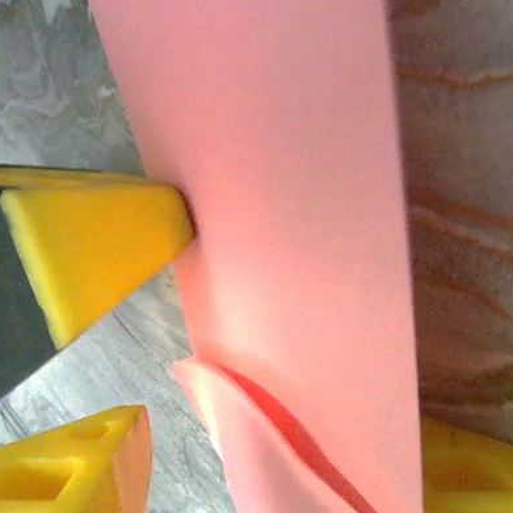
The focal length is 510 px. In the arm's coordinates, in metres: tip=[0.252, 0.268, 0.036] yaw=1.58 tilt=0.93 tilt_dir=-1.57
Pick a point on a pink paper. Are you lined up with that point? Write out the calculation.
Pink paper: at (242, 28)
Spot straight below the gripper: (308, 389)
Gap right in the image ≈ -0.019 m
Gap up in the image ≈ 0.067 m
Image right, in the arm's axes = (cos(yaw), sin(yaw)) = (cos(1.58), sin(1.58)) = (-0.009, 1.000)
Image up, in the arm's axes = (-sin(yaw), cos(yaw)) = (-1.000, -0.009)
Move = gap right * image right + gap up * image up = -0.019 * (-0.009, 1.000) + 0.067 * (-1.000, -0.009) = (-0.067, -0.020) m
Target = tip + move = (0.252, 0.268) + (-0.067, -0.020) = (0.185, 0.248) m
Length of the move = sqrt((-0.067)^2 + (-0.020)^2) = 0.070 m
Lined up (within 0.02 m)? 0.070 >= 0.02, so no
